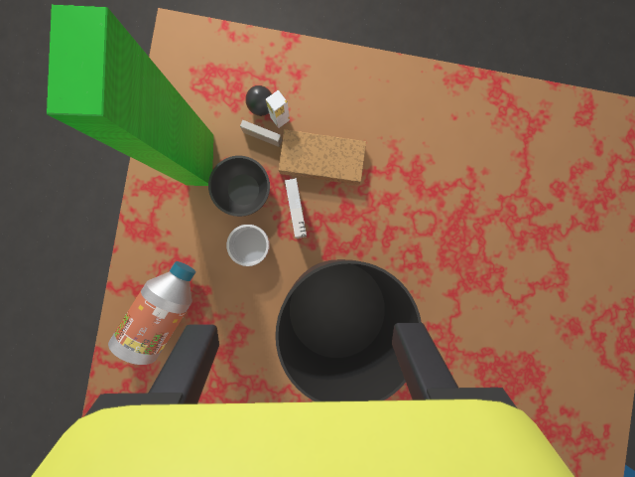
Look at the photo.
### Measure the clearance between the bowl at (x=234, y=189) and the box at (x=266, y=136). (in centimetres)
Approximately 4cm

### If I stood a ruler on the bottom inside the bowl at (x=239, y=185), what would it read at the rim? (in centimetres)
Approximately 3cm

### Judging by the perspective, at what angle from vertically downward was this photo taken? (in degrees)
Approximately 3 degrees

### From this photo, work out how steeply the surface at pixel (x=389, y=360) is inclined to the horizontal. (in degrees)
Approximately 88 degrees

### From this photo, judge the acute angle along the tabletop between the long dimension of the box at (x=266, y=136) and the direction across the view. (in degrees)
Approximately 21 degrees

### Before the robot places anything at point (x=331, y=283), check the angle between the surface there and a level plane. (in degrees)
Approximately 0 degrees

